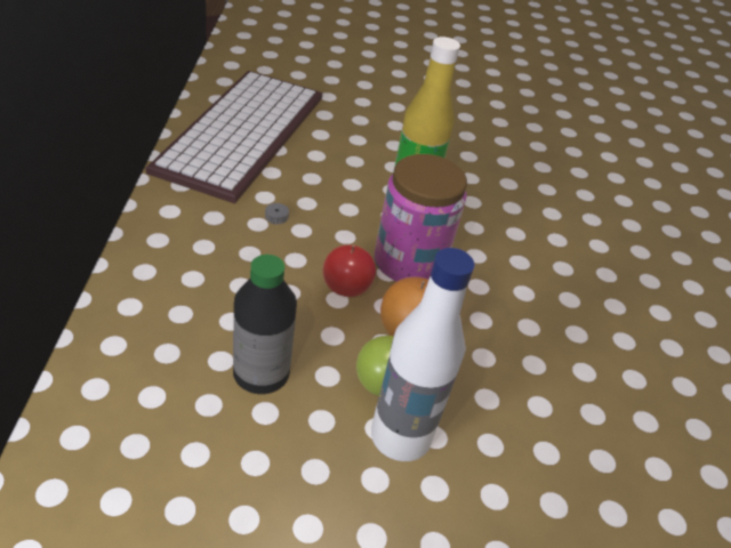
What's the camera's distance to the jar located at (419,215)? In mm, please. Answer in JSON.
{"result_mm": 767}
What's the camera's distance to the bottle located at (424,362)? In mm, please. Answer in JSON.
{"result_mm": 576}
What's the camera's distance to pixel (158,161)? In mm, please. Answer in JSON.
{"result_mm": 924}
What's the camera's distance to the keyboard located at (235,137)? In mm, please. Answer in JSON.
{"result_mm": 987}
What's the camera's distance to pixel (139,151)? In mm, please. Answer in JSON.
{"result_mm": 1555}
